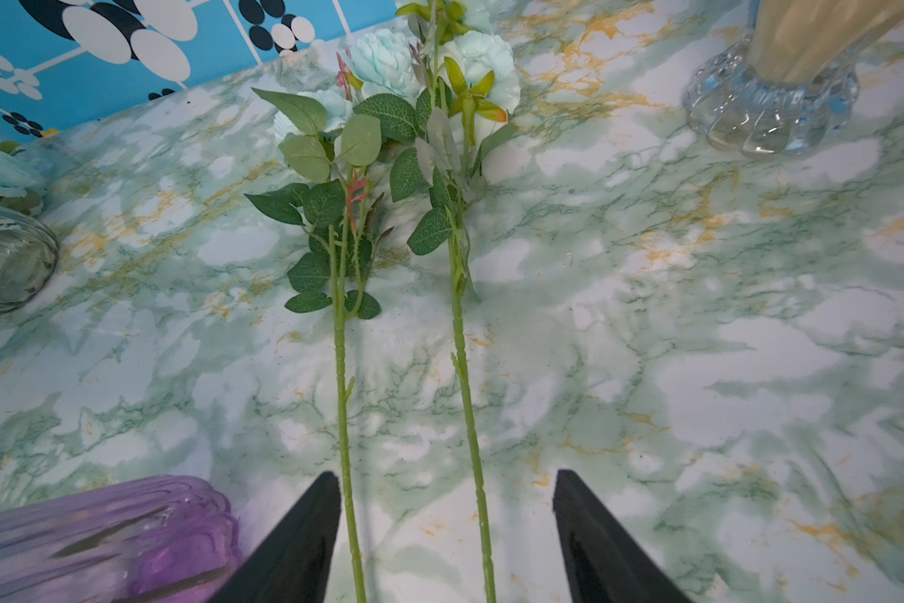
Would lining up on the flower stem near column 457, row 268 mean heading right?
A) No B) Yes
B)
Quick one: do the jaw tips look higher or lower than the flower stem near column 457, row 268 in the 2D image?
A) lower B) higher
A)
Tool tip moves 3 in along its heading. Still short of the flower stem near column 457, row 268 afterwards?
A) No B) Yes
B)
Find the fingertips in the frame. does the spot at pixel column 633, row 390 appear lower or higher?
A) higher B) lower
A)
